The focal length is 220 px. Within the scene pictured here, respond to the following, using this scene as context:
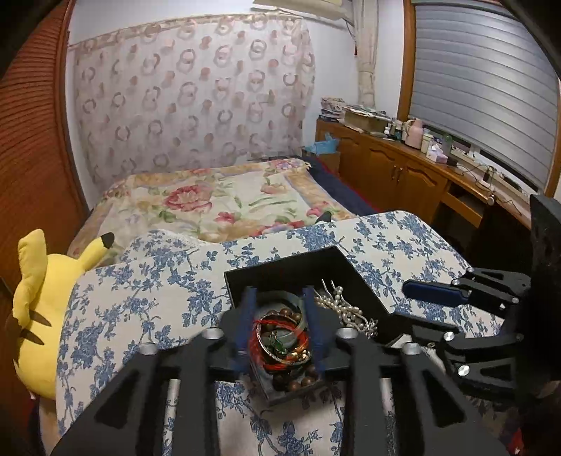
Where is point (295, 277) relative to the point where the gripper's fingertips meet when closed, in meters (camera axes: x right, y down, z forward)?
(0.017, 0.010, 0.111)

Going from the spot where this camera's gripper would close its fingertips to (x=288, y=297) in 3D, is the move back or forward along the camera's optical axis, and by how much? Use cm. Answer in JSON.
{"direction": "forward", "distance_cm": 10.7}

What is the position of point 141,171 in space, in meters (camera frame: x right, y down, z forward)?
(-1.309, -0.634, 1.652)

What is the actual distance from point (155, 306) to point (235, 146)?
1975 mm

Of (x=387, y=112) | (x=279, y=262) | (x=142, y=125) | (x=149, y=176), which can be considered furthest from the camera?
(x=387, y=112)

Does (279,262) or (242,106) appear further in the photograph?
(242,106)

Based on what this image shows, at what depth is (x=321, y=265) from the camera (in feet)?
0.809

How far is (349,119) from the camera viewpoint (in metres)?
1.640

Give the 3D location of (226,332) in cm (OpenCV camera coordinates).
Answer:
(-2.3, 4.0, 8.4)

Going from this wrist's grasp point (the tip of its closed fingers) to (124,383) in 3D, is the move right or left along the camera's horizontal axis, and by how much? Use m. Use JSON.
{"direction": "left", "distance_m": 0.052}

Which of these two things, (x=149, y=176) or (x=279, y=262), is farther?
(x=149, y=176)

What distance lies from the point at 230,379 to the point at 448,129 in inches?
78.00

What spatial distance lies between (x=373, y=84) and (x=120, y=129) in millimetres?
2423

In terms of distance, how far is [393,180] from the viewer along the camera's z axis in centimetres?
137.4

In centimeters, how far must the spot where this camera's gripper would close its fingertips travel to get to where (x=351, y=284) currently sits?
12.0

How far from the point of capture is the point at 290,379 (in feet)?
0.540

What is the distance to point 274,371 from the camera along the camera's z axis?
0.549ft

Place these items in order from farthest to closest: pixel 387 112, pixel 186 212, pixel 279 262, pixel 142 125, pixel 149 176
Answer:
pixel 387 112 → pixel 142 125 → pixel 149 176 → pixel 186 212 → pixel 279 262

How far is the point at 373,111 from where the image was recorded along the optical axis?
1.507 m

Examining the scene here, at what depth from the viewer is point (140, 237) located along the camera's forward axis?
24.34 inches

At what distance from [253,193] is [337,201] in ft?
1.397

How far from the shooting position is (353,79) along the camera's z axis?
1745mm

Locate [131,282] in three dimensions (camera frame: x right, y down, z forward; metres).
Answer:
(-0.211, 0.061, 0.248)

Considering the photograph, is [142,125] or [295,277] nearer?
[295,277]

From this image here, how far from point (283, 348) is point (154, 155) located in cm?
205.4

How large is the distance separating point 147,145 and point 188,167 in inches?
18.60

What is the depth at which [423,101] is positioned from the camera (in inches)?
50.33
